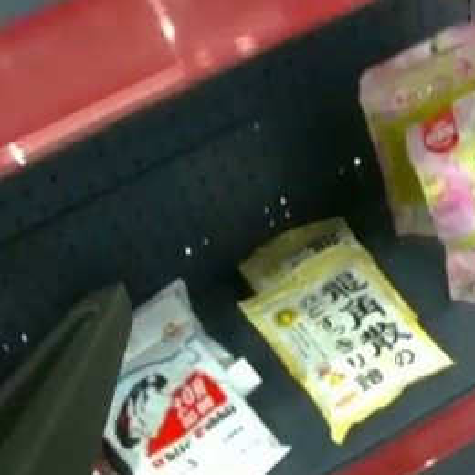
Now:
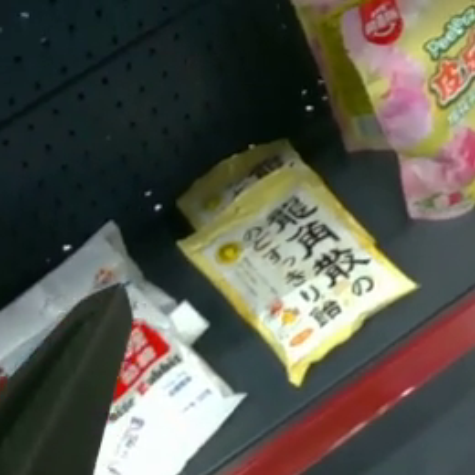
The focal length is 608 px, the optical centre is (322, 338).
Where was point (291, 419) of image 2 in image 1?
[331, 473]
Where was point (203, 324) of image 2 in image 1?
[257, 379]
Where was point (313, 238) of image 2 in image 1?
[362, 310]
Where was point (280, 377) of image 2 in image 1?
[324, 434]
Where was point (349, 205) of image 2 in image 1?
[397, 284]
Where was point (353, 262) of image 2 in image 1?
[397, 335]
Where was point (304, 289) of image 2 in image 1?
[351, 356]
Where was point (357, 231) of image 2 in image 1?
[402, 307]
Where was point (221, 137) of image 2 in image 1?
[285, 213]
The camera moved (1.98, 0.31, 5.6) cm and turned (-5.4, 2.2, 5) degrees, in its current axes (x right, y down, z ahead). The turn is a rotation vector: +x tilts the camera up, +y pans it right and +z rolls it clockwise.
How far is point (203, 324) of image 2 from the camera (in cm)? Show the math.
Same point in image 1: (257, 379)
Lens distortion: small
Corrected for the turn = (257, 379) rotated by (5.4, -2.2, -5) degrees = (235, 328)
Shift in x = 235 - 203 = 32 px
Pixels from centre = 235 - 322 = -87 px
Depth = (focal length * move right - pixels from centre * move ahead) / shift = (608 * 1.98 - (-87) * 5.6) / 32 = (1203.84 - (-487.2)) / 32 = 1691.04 / 32 = 52.8 cm
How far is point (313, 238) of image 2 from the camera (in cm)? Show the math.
Same point in image 1: (362, 310)
Lens distortion: small
Corrected for the turn = (362, 310) rotated by (5.4, -2.2, -5) degrees = (334, 250)
Shift in x = 334 - 313 = 21 px
Pixels from centre = 334 - 322 = 12 px
Depth = (focal length * move right - pixels from centre * move ahead) / shift = (608 * 1.98 - 12 * 5.6) / 21 = (1203.84 - 67.2) / 21 = 1136.64 / 21 = 54.1 cm
